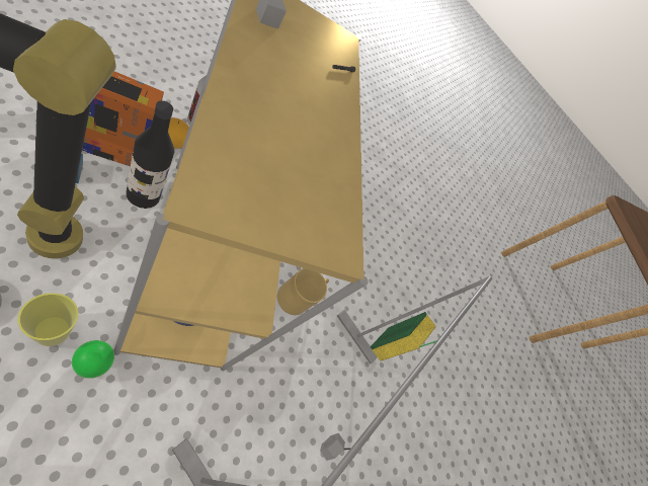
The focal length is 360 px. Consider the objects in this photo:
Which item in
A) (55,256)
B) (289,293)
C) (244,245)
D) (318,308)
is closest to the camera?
(244,245)

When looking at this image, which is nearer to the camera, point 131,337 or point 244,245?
point 244,245

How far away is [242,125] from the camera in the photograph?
0.419 meters

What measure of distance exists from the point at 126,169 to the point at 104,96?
207mm

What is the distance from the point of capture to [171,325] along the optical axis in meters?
0.782

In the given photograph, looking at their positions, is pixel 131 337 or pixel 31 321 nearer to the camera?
pixel 31 321

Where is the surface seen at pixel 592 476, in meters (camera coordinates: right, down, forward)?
(0.937, 0.813, 1.271)

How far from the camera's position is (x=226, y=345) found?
82.1 centimetres

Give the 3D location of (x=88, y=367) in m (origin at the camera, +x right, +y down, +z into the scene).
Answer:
(-0.412, 0.217, 0.637)

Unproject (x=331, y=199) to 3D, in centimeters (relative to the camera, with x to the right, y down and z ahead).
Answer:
(0.9, -5.2, 43.8)

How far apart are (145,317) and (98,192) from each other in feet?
1.043

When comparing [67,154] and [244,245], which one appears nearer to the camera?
[244,245]

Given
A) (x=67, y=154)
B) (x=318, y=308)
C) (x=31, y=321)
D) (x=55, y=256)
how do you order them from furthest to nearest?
(x=55, y=256) > (x=31, y=321) > (x=67, y=154) > (x=318, y=308)

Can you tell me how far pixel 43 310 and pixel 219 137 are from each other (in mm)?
526

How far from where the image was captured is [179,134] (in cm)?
94.7

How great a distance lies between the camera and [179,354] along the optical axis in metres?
0.764

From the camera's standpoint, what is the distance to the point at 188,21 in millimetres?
1258

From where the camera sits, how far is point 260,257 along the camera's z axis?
0.661 metres

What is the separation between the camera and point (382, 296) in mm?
1146

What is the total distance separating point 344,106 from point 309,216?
223 millimetres

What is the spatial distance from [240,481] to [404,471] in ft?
1.402

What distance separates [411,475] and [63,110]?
1.038 metres

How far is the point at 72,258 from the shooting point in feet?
2.473
